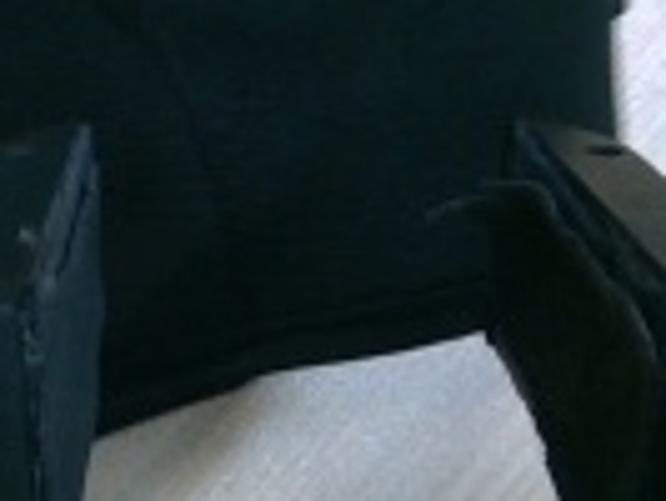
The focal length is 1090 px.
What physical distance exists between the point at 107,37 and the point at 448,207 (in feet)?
0.155

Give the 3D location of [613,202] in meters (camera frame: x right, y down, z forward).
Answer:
(0.023, -0.004, 0.091)

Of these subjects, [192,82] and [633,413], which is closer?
[633,413]

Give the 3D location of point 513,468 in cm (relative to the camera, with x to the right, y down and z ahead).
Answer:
(2.3, 2.9, 14.6)

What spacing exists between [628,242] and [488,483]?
0.066 m

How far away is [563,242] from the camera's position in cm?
9.4

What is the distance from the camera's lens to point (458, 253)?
0.443 ft

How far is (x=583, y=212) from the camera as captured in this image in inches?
3.69

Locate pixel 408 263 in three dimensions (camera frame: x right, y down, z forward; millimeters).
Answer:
(9, 1, 134)

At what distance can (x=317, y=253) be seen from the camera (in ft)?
0.419

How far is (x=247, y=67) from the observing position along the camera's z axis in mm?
122

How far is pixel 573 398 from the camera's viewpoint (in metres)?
0.093

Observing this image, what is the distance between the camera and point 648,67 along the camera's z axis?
153mm

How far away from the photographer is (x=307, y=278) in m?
0.125

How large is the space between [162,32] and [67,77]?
1.1cm

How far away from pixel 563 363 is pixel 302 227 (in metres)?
0.040

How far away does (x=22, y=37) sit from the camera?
108mm

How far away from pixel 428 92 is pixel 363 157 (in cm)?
1.1
